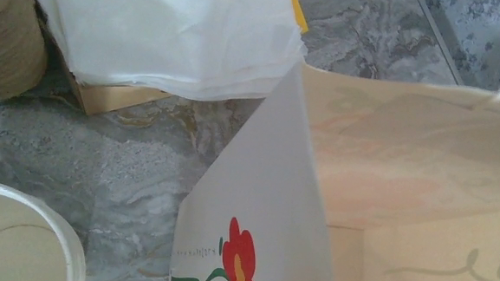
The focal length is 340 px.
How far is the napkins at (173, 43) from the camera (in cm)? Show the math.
Physical size ≈ 20.2 cm
Edges: (56, 43), (303, 43)
Size in the image = 303 - 56 = 247 px
Distance = focal length × physical size / size in the image = 340 × 20.2 / 247 = 27.8 cm
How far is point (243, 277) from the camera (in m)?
0.125
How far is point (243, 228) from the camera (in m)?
0.129
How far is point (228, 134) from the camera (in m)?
0.352
